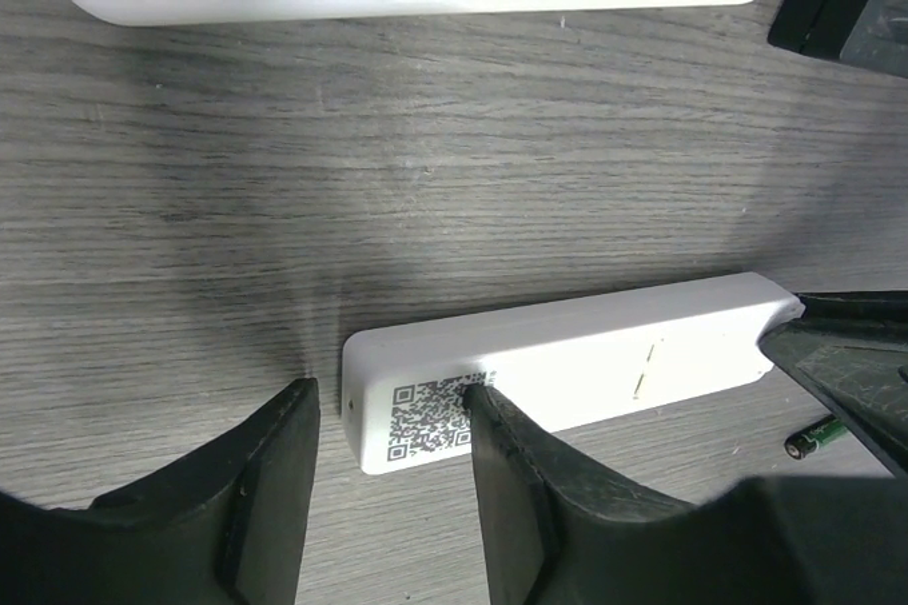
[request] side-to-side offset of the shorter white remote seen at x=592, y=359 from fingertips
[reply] Right by 2.2 inches
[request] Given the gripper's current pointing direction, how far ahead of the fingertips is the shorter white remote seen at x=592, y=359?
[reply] 0.5 inches
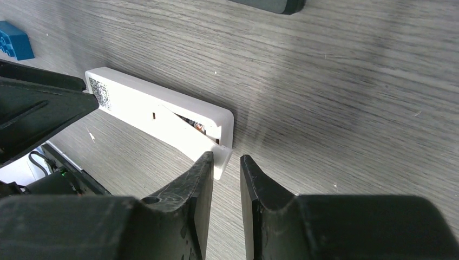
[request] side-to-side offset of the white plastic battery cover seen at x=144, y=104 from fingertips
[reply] Left by 2.4 inches
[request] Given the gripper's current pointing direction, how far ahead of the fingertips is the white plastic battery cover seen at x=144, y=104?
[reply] 1.7 inches
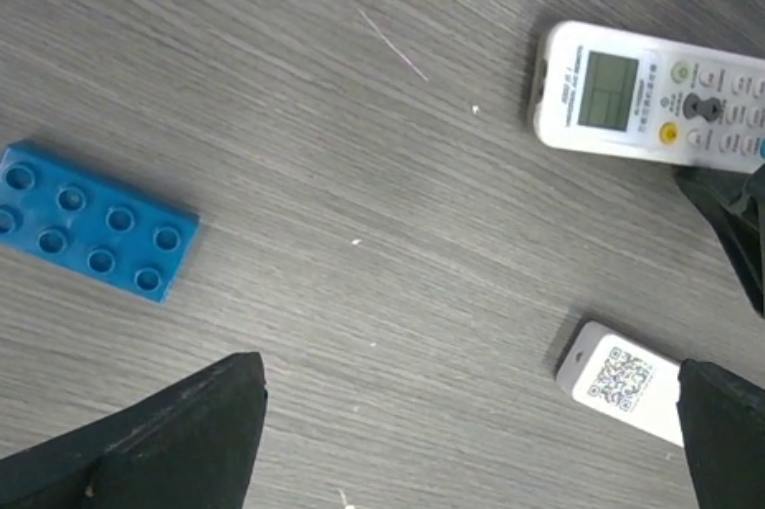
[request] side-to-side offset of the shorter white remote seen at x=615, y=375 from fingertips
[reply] Right by 2.5 inches
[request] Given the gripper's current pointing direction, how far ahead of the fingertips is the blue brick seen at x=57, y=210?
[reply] 3.5 inches
